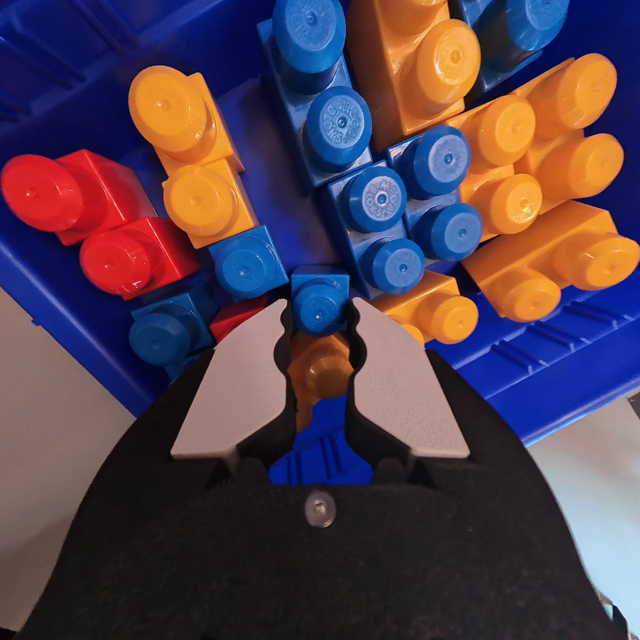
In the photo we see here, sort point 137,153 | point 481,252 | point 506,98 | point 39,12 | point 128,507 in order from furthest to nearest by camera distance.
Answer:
point 481,252, point 137,153, point 506,98, point 39,12, point 128,507

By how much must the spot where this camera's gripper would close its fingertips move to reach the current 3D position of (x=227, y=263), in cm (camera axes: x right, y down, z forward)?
(-4.0, -1.6, -2.9)

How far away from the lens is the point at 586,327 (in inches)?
5.48

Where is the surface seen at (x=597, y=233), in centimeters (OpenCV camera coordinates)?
(13.3, -4.2, 12.9)

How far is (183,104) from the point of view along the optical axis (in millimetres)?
97

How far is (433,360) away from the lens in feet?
0.293

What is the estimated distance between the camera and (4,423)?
0.186 meters

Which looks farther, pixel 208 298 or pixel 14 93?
pixel 208 298

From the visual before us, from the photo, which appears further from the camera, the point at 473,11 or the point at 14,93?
the point at 473,11

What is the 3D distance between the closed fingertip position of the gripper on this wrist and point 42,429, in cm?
22.1

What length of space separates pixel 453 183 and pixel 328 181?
5.6 centimetres

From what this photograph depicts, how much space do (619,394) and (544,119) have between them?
0.126 metres

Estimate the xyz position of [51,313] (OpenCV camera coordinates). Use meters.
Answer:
(-0.122, -0.003, 0.121)

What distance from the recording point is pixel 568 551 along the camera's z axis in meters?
0.047

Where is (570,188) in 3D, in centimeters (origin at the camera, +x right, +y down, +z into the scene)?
(12.1, -6.3, 12.9)

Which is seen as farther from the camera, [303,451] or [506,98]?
[303,451]

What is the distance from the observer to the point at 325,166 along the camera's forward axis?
0.388ft

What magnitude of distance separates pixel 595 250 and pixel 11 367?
339mm

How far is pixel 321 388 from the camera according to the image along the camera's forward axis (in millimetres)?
141

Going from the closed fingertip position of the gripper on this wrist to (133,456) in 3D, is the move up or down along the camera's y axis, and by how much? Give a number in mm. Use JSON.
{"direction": "down", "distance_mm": 40}

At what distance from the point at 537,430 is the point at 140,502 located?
14.3cm

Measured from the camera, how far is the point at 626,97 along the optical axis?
123mm

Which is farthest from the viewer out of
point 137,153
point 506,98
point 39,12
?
point 137,153

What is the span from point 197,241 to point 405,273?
0.329 feet

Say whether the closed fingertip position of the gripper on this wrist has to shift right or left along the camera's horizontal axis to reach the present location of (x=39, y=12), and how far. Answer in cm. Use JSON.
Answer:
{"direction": "left", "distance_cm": 7.7}

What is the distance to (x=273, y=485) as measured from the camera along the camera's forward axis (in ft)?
0.175

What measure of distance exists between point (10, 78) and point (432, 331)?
0.614 feet
